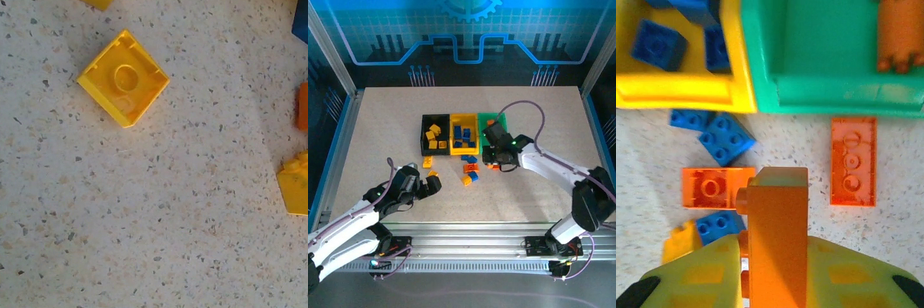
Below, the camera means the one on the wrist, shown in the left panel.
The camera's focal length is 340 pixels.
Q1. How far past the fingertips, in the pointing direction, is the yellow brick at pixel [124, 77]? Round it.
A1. Approx. 9 cm.

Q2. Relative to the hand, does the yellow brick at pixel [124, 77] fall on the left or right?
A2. Left.

